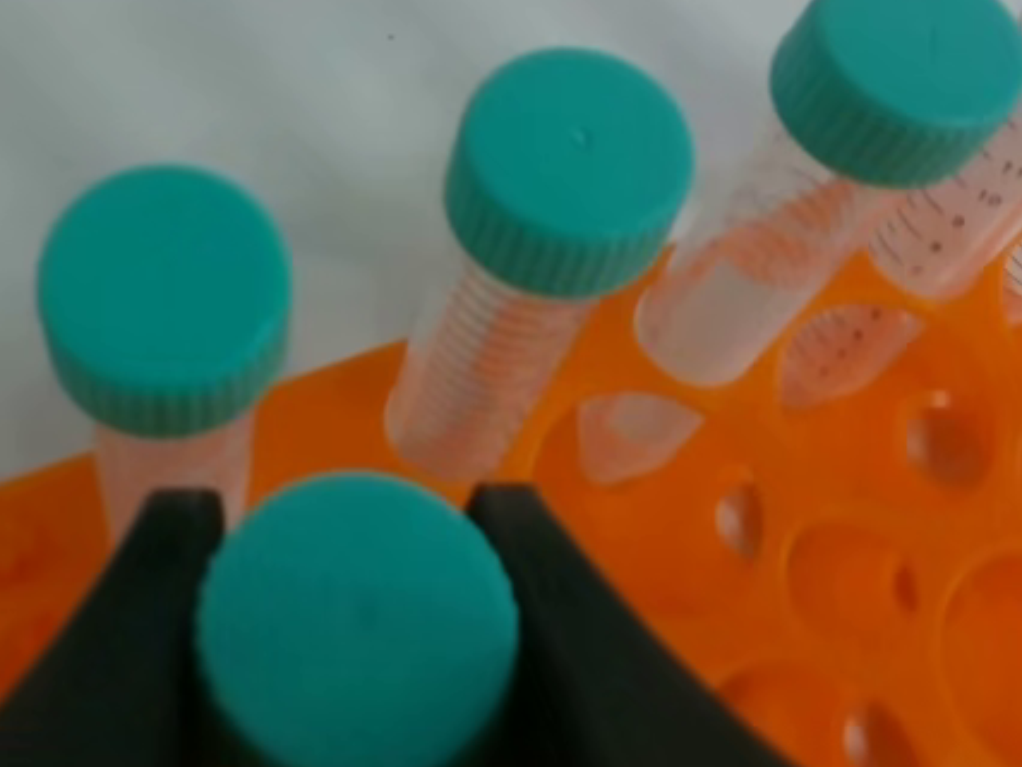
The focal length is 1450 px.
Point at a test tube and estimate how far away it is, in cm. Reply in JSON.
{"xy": [353, 621], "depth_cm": 9.3}
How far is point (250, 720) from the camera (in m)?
0.089
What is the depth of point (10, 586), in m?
0.168
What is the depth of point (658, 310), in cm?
18.3
